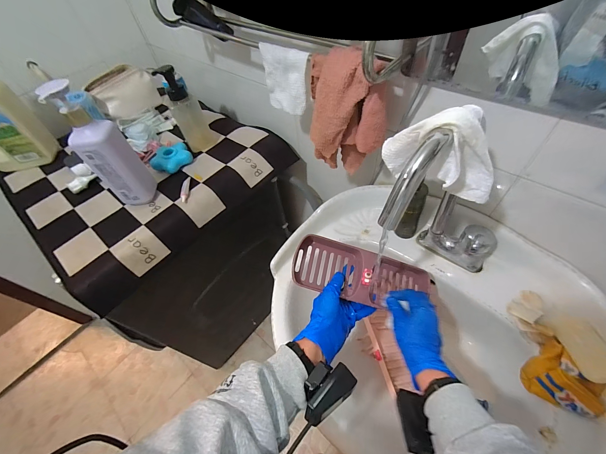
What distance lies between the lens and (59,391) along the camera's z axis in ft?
3.77

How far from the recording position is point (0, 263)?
95.0cm

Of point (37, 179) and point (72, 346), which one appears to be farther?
point (72, 346)

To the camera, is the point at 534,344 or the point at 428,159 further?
the point at 534,344

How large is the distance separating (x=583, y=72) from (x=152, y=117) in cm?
111.1

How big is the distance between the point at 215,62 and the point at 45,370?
1.54 m

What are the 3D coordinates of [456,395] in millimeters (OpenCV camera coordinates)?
(181, 198, 312)

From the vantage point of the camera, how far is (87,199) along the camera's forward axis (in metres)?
0.67

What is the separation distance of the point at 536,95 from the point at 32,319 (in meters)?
2.08

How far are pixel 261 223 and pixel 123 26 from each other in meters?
0.80

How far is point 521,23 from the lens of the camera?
40.9 cm

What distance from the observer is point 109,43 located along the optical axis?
876 millimetres

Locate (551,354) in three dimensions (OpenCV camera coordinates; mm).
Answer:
(382, 196, 410)

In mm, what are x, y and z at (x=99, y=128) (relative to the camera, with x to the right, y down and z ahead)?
(-382, -185, 498)

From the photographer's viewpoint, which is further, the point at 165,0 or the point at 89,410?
the point at 89,410

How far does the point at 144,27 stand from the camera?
878mm

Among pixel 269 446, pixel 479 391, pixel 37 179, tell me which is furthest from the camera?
pixel 37 179

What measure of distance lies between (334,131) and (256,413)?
0.41 m

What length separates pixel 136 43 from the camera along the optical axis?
919 millimetres

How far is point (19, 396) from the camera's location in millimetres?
1143

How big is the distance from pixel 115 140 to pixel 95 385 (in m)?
1.18

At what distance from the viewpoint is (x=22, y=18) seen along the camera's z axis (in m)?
0.72

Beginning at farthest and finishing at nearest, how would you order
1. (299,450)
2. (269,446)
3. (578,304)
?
(299,450) → (578,304) → (269,446)
